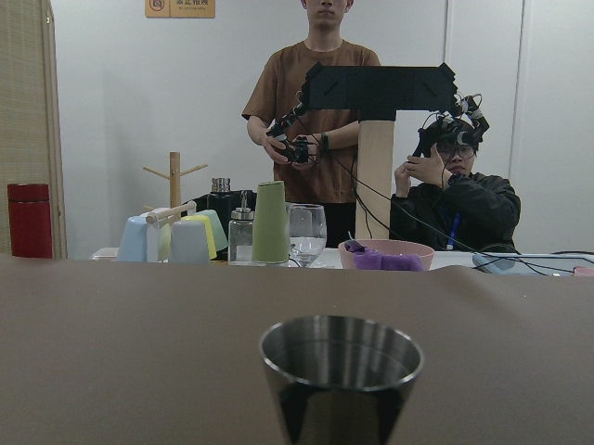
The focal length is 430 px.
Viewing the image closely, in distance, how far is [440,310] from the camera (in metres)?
0.51

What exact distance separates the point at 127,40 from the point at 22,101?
106.7cm

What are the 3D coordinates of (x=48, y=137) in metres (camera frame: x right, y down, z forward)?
(-1.025, -0.361, 1.775)

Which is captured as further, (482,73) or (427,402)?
(482,73)

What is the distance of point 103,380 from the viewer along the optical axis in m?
0.33

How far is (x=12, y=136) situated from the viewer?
1.56m

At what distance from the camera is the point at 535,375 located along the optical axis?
355 millimetres

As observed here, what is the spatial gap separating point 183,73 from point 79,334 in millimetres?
2358

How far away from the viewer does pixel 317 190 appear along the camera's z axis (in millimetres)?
1690

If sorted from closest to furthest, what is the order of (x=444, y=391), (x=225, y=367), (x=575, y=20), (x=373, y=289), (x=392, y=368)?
(x=392, y=368)
(x=444, y=391)
(x=225, y=367)
(x=373, y=289)
(x=575, y=20)

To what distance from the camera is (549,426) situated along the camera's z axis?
28.3 centimetres

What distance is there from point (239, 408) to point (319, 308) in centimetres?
21.8

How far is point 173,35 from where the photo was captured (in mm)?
2482

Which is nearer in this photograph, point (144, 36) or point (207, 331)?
point (207, 331)

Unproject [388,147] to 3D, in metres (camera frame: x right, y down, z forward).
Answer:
(0.262, -0.223, 1.246)

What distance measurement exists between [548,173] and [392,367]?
2.83 meters

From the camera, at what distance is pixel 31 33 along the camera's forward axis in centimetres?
164.4

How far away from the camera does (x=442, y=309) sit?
508 millimetres

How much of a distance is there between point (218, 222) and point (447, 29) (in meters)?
2.13

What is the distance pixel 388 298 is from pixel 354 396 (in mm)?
459

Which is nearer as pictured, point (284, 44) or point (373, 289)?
point (373, 289)

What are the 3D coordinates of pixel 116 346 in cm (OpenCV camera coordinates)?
(-16.5, 11.1, 39.4)

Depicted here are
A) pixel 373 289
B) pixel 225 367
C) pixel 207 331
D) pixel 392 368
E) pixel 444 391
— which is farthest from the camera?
pixel 373 289
